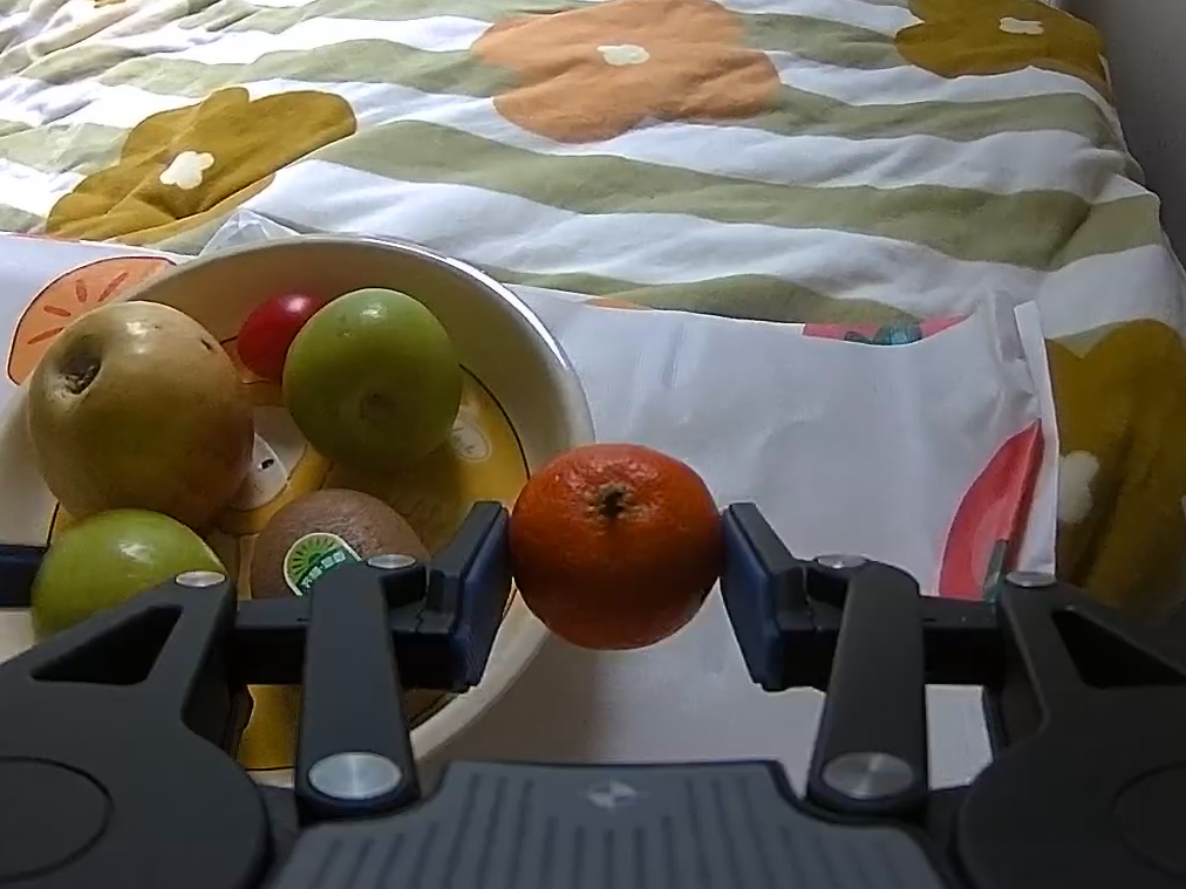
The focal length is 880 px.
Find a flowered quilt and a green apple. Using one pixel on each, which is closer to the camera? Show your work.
Flowered quilt: pixel (690, 95), depth ~ 74.4 cm
Green apple: pixel (372, 370), depth ~ 23.7 cm
Comparison: 23.7 < 74.4
Closer to the camera: green apple
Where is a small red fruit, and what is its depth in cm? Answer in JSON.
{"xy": [267, 333], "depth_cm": 27.7}
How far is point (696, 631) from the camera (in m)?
0.227
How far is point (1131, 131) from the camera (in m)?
0.946
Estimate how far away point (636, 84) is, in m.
0.754
